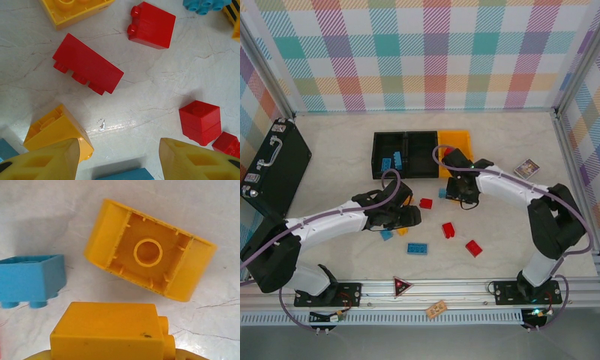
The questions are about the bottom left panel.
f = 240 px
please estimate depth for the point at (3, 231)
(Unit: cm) 14 cm
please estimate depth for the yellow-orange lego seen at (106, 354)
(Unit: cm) 8 cm
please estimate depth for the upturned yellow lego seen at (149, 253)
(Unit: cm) 12 cm
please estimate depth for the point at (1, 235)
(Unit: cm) 14 cm
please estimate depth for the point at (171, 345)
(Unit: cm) 8 cm
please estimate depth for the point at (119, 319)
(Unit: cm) 9 cm
